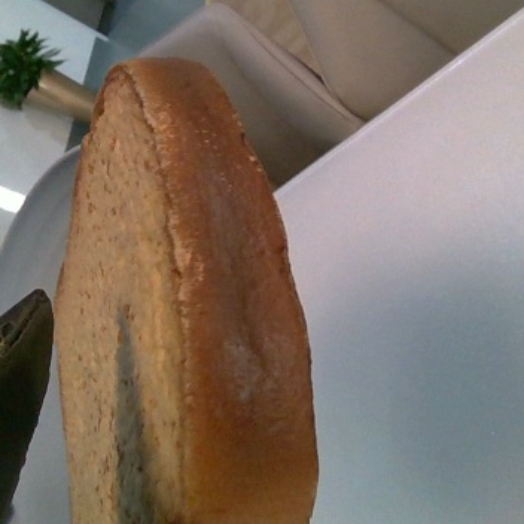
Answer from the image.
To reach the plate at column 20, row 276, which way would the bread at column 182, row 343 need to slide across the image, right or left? left
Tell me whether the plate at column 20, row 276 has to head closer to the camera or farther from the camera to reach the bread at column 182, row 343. closer
